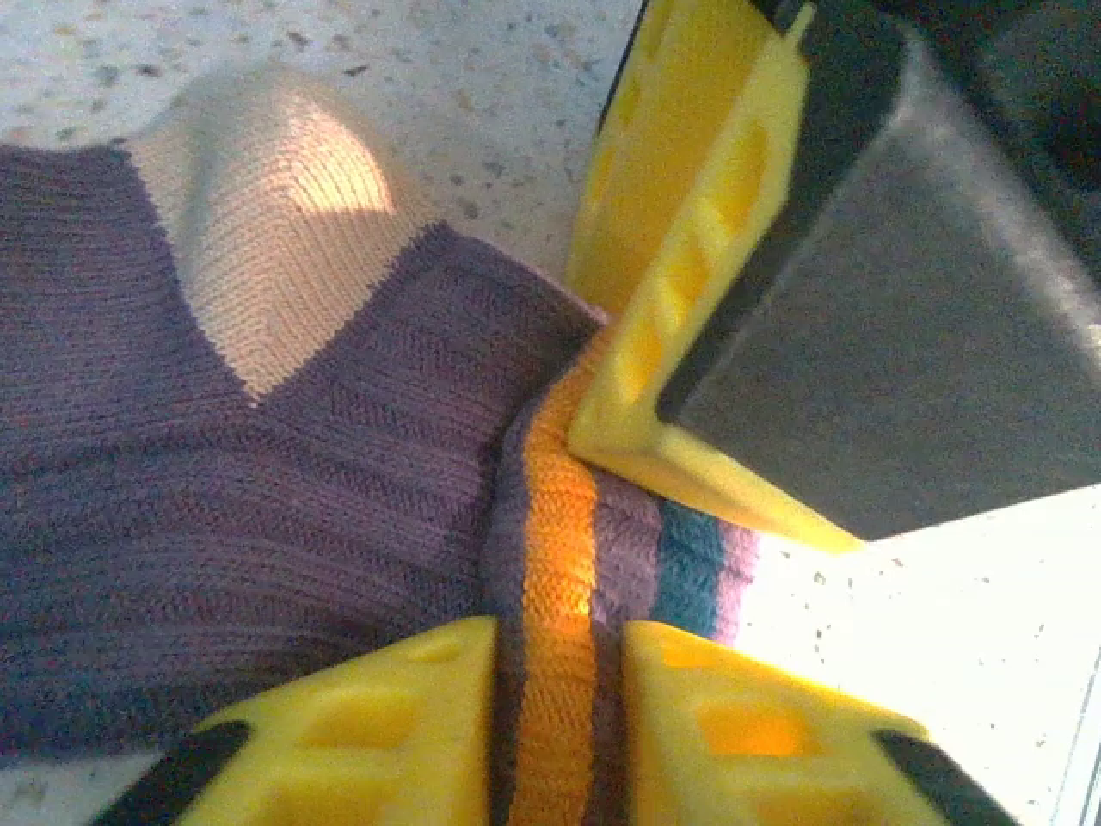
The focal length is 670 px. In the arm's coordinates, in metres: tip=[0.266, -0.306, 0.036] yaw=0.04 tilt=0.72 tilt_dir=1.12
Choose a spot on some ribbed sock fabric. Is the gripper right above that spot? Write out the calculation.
Ribbed sock fabric: pixel (269, 474)
Going straight down, the gripper lands at: (559, 658)
Offset right in the image ≈ -0.039 m
Offset up in the image ≈ 0.025 m
Image right, in the arm's axes = (cos(yaw), sin(yaw)) = (cos(0.04), sin(0.04)) = (0.999, 0.040)
Image up, in the arm's axes = (-sin(yaw), cos(yaw)) = (-0.040, 0.999)
Move = offset right · image right + offset up · image up = -0.039 · (0.999, 0.040) + 0.025 · (-0.040, 0.999) = (-0.040, 0.023) m
Target = tip + move = (0.266, -0.306) + (-0.040, 0.023) = (0.226, -0.283) m
Distance to move = √((-0.040)² + 0.023²) = 0.046 m
Lined up (within 0.02 m)? 0.046 ≥ 0.02, so no
